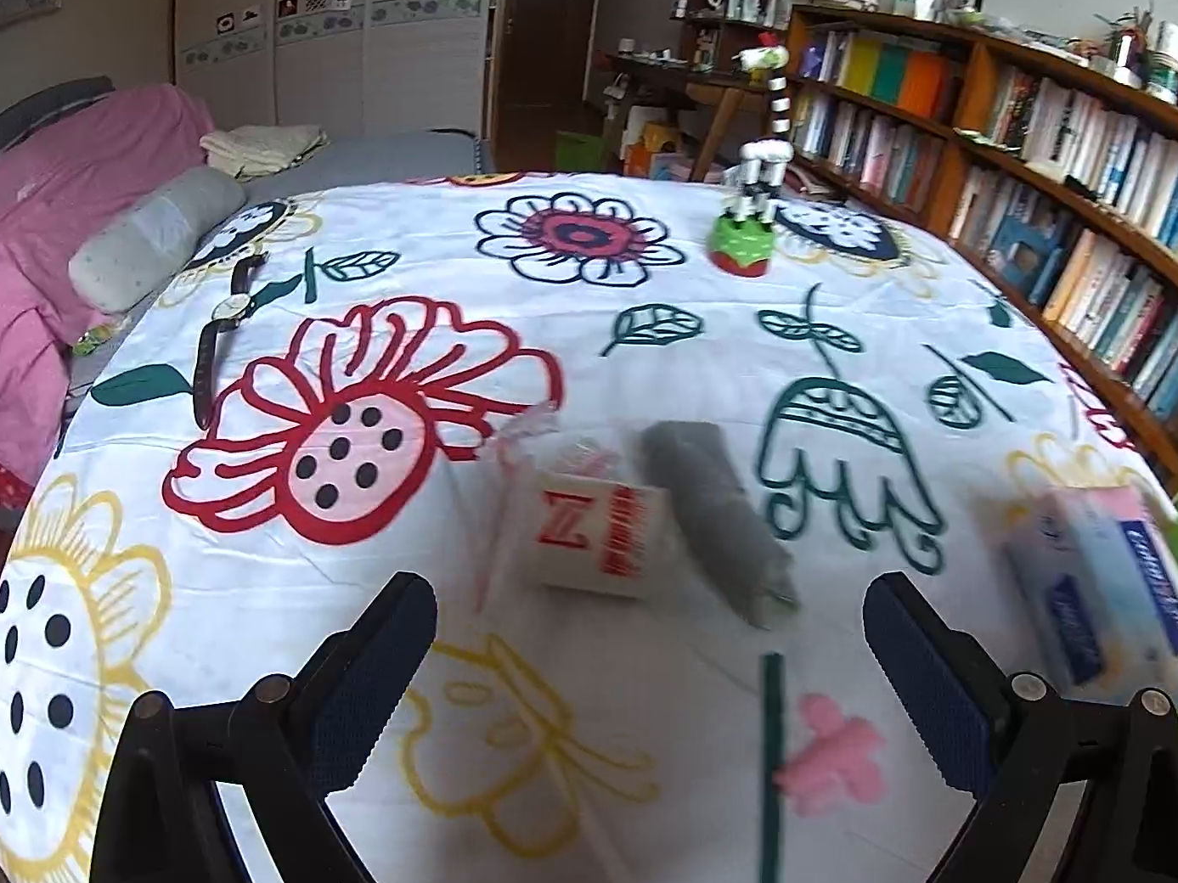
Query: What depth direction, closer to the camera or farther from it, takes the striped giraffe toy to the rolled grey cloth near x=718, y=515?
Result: closer
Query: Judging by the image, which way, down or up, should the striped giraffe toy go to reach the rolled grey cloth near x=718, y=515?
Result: down
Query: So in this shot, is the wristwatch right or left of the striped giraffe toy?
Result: left
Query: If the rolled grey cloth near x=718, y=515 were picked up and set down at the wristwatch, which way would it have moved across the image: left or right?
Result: left
